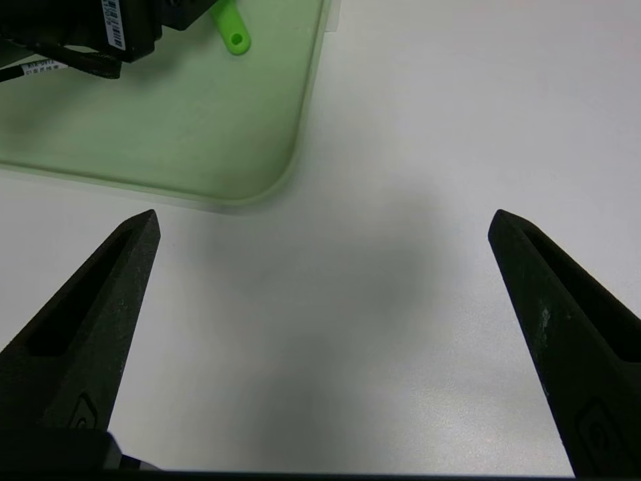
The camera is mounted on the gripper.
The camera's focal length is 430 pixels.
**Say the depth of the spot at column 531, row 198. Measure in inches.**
approximately 8.6 in

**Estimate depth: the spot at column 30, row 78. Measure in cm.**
approximately 26.8 cm

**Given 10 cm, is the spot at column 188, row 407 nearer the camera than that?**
no

